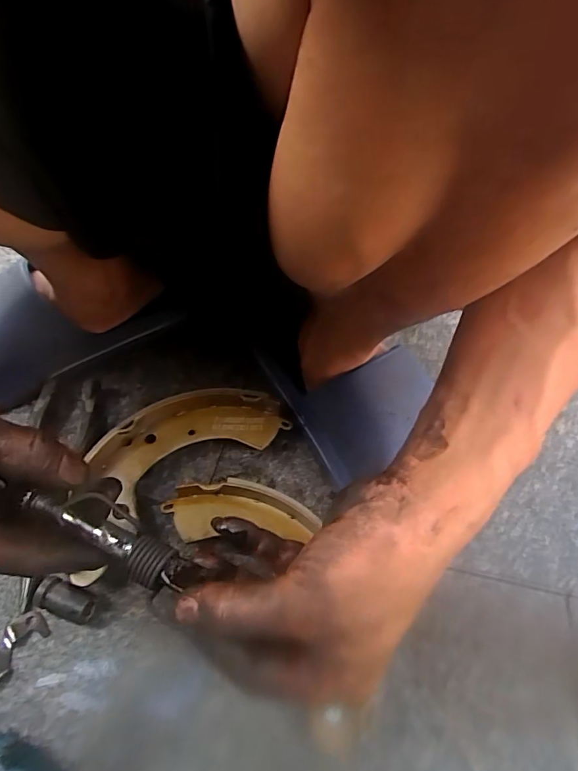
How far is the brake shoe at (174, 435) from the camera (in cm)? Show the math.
Edges: (108, 478), (265, 394)
True size across the line of sight ≈ 15.8 cm
Size in pixels = √((265 - 108)² + (478 - 394)²) = 178 px
Focal length ≈ 460 px
Distance from the camera = focal length · true size / size in pixels = 460 · 15.8 / 178 = 40.8 cm
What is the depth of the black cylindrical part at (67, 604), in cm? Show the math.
Edges: (36, 587), (93, 614)
True size across the line of sight ≈ 4.6 cm
Size in pixels = √((93 - 36)² + (614 - 587)²) = 63 px
Distance from the camera = focal length · true size / size in pixels = 460 · 4.6 / 63 = 33.6 cm
